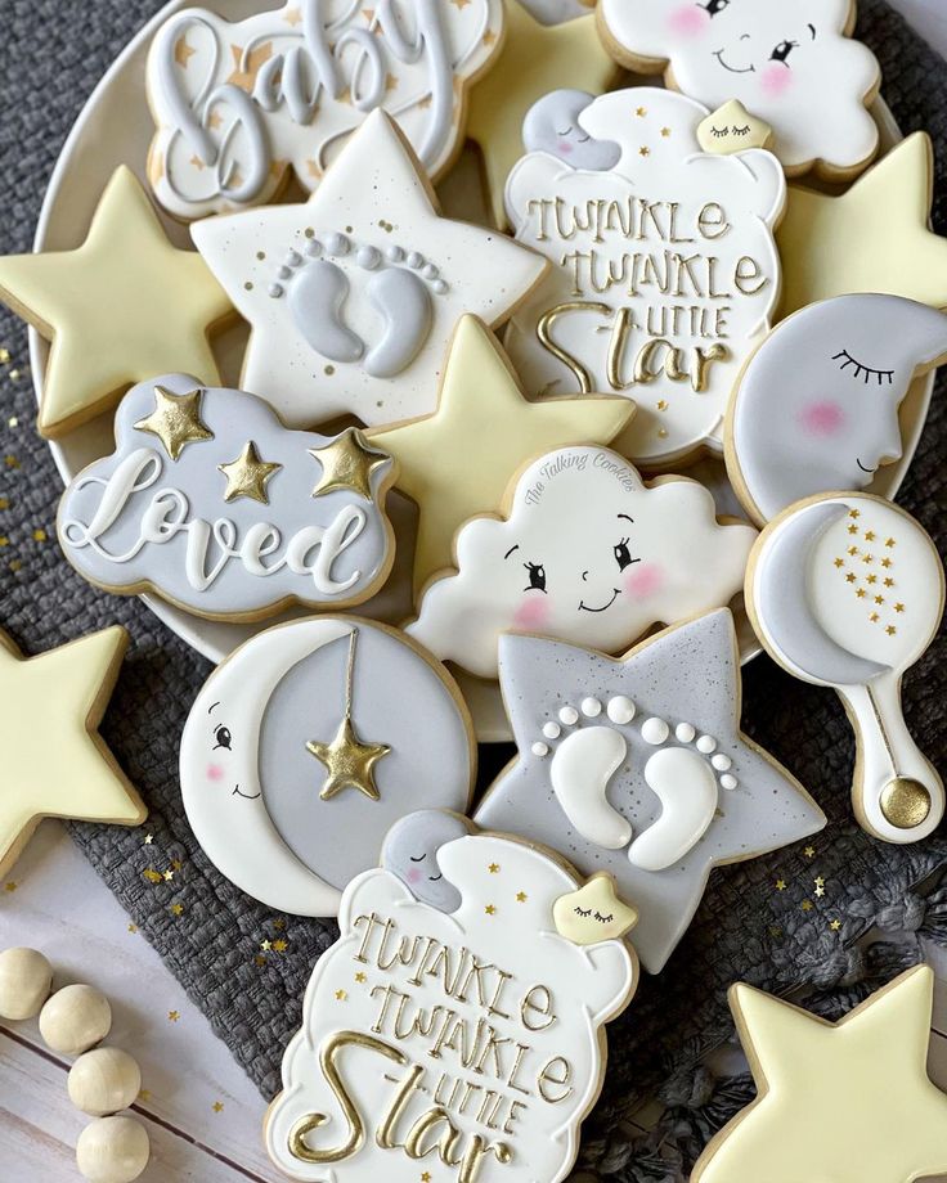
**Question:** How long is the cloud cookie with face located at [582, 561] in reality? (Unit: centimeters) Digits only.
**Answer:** 9.0

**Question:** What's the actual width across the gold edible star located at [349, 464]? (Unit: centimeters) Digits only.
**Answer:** 2.2

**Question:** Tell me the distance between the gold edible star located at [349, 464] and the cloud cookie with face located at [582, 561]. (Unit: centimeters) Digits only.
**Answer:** 6.6

